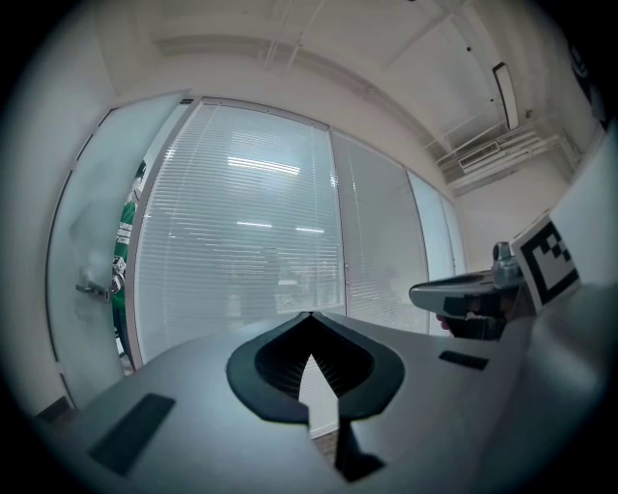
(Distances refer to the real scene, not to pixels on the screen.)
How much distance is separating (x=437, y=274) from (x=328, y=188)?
1.500 m

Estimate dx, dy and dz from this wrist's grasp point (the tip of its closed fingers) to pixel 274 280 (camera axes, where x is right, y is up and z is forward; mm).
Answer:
(-168, -103, 528)

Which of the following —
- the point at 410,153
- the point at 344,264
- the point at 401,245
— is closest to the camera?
the point at 344,264

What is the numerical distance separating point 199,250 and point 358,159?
1269 millimetres

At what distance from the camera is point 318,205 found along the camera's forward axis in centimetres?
81.3

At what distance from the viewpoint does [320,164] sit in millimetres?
890

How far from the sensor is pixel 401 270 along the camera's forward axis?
3.296 feet

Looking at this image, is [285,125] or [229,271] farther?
[285,125]

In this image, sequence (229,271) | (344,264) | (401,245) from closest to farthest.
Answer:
(229,271) → (344,264) → (401,245)

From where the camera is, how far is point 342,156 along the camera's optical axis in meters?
0.998

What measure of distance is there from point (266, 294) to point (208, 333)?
305 mm

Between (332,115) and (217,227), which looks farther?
(332,115)

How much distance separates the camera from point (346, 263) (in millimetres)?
808

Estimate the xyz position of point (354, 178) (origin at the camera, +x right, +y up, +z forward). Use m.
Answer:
(0.330, 0.495, 0.994)

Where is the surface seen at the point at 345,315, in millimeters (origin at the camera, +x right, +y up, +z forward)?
(191, -379, 740)

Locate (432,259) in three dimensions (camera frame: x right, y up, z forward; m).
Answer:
(1.279, -0.139, 1.264)

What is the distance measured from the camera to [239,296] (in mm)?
564

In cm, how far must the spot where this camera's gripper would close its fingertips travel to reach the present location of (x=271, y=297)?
56.4

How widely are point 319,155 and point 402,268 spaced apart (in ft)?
3.397

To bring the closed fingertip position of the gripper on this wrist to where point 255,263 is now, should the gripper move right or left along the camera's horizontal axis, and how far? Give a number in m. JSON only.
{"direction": "left", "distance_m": 0.250}

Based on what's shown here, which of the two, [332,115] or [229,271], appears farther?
[332,115]

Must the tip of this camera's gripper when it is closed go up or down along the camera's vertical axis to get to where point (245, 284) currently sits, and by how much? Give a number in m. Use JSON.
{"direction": "down", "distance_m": 0.111}

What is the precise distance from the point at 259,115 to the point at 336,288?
4.124ft

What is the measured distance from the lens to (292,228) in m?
0.722

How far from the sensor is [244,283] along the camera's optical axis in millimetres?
584

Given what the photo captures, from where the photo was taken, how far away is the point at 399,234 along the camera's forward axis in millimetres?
1078

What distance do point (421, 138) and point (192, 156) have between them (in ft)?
11.740
